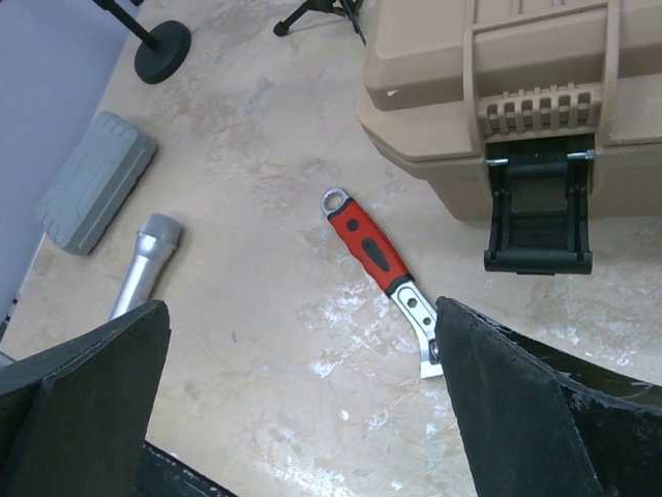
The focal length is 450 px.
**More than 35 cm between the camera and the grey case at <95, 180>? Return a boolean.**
True

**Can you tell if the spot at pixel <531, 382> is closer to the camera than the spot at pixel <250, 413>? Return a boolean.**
True

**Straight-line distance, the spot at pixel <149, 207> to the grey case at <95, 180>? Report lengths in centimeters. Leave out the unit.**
8.5

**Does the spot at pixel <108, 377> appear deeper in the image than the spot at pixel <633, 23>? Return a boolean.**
False

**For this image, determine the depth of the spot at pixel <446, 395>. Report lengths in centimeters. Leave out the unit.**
37.3

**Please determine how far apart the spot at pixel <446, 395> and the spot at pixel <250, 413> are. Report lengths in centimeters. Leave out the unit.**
19.4

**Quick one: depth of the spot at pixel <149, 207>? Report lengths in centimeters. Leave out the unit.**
60.6

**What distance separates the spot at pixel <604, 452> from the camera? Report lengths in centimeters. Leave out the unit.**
7.1

